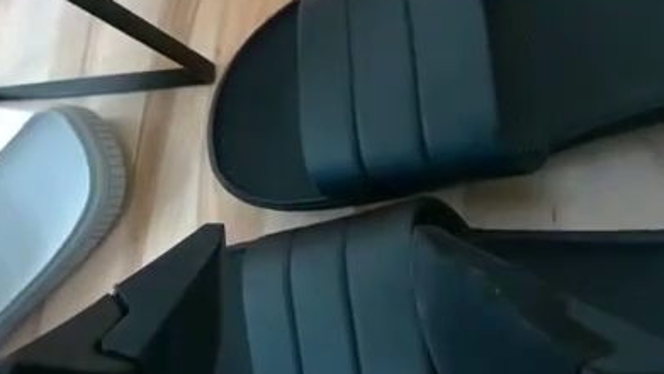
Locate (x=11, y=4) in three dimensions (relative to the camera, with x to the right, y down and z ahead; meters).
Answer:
(-0.225, -0.127, 0.353)

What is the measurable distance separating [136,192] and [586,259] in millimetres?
215

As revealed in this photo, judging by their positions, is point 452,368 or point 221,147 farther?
point 221,147

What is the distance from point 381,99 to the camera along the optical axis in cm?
19.0

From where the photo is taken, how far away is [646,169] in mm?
205

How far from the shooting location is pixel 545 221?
214 mm

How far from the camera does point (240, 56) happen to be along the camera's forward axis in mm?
246

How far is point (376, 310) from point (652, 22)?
13.0cm

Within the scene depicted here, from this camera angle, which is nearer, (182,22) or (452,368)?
(452,368)

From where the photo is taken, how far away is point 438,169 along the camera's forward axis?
0.184m

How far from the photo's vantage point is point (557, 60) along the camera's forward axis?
19.5 centimetres

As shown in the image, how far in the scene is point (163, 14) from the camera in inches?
11.67

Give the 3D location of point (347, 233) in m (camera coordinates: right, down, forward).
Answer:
(0.004, 0.015, 0.187)

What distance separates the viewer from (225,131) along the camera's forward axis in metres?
0.243

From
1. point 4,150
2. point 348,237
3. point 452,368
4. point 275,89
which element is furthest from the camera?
point 4,150

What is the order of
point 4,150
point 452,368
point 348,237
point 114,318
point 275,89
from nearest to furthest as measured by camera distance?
1. point 114,318
2. point 452,368
3. point 348,237
4. point 275,89
5. point 4,150

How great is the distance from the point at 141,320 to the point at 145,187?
238 millimetres

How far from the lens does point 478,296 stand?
0.082m

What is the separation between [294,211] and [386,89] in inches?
2.84

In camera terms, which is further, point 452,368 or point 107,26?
point 107,26

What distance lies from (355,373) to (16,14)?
0.335 m

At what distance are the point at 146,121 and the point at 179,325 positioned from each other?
0.244m

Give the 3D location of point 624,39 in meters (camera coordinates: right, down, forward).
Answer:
(0.096, -0.049, 0.190)
